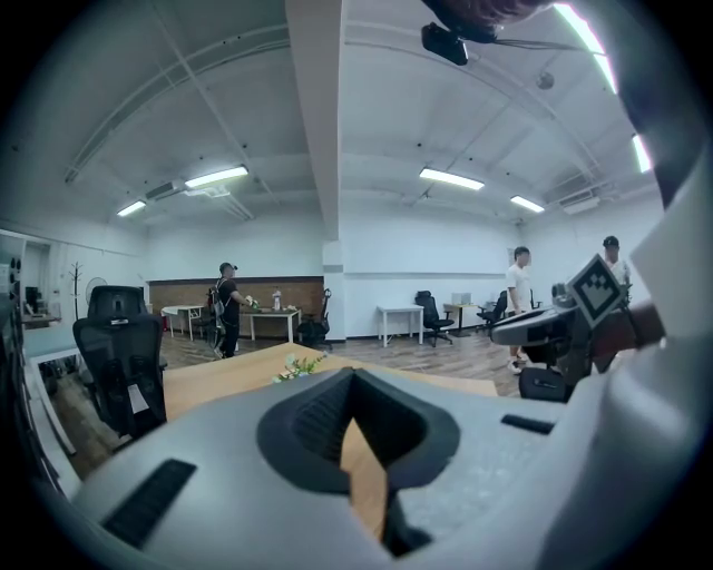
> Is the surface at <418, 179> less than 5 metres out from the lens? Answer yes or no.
yes
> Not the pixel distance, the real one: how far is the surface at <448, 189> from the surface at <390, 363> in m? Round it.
3.6 metres
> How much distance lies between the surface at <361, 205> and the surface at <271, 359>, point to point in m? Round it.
3.4 metres
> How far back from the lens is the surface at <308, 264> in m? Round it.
3.3 metres
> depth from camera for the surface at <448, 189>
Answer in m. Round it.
3.0 metres
